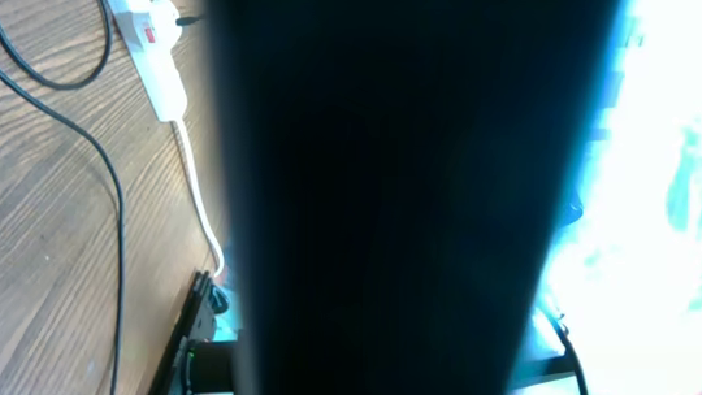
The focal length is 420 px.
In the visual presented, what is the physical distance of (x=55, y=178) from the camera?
0.360 meters

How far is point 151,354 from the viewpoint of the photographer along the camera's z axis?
19.63 inches

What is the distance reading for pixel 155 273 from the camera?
1.704 feet

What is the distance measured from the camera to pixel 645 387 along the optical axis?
139.0 cm

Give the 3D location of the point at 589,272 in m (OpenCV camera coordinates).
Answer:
(0.645, 0.202, 1.164)

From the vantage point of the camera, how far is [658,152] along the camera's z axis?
1023 millimetres

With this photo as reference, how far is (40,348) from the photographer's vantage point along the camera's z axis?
33.1 centimetres

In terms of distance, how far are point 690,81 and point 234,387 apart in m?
1.108

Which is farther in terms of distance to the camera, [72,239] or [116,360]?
[116,360]

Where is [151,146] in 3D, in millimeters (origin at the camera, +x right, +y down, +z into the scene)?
(-258, -67, 535)

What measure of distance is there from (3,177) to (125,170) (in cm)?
16.4

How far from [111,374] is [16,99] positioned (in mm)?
275

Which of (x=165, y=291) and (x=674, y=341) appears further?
(x=674, y=341)

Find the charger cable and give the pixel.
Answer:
[120,200]

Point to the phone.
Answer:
(414, 189)

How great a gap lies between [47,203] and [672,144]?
1.231 m

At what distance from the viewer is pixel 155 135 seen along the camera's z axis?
549 mm

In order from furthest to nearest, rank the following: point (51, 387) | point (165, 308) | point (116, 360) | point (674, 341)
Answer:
point (674, 341) → point (165, 308) → point (116, 360) → point (51, 387)

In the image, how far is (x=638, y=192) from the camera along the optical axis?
3.510 ft
